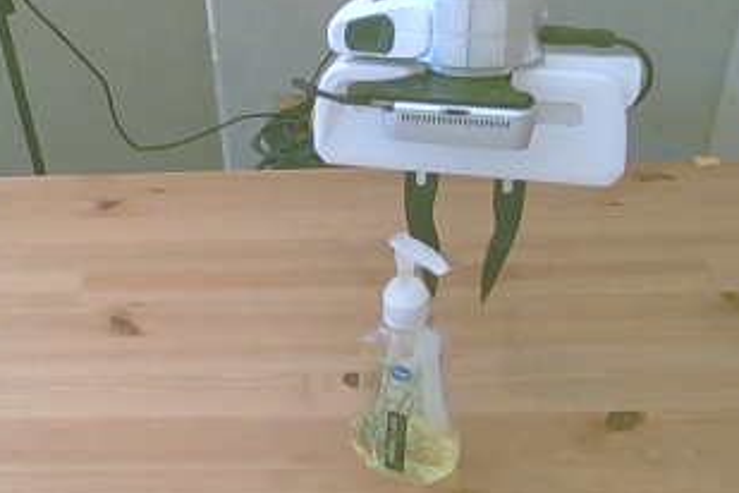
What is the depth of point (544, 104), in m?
0.57
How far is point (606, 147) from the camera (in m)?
0.57
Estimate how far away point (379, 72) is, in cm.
57.7
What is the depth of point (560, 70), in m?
0.56
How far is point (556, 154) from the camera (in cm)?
58.1
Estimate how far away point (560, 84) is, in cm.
56.1
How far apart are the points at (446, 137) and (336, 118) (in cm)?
7.2
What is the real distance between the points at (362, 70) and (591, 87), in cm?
13.8
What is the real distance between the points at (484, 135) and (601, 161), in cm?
7.3
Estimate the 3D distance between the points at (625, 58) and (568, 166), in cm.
7.2
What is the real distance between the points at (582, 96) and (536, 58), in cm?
3.6
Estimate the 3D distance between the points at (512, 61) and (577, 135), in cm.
6.5
